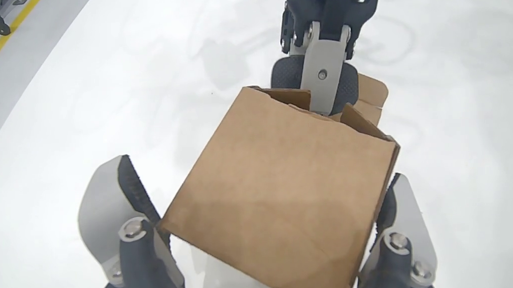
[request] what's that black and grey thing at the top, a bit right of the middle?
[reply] it looks like part of another robot gripper, with a grey metal piece reaching down.
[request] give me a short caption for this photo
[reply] robot grippers around a brown cardboard box over a white surface.
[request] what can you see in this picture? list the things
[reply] a brown cardboard box, grey and black gripper fingers, another black and grey robot part at the top, a white surface and a bit of yellow stripe in the corner.
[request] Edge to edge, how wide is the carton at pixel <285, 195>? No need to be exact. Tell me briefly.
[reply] Somewhere near 8 centimeters.
